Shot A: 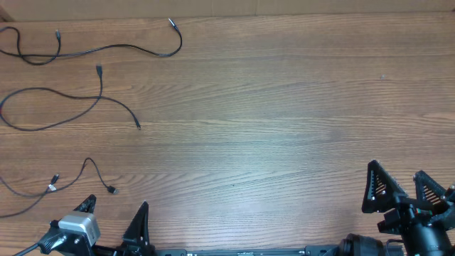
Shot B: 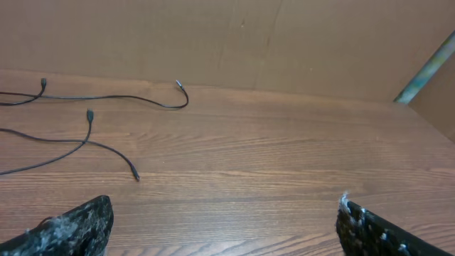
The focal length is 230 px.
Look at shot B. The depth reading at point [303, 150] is 66.6cm.
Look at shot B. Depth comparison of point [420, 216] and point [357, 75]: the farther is point [357, 75].
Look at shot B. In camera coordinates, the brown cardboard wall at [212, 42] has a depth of 72.7cm.
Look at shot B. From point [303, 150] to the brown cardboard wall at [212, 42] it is 43.1cm.
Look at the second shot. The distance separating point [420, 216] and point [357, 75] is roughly 54.6cm.
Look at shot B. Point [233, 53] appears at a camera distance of 76.3cm.
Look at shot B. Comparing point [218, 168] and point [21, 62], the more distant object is point [21, 62].
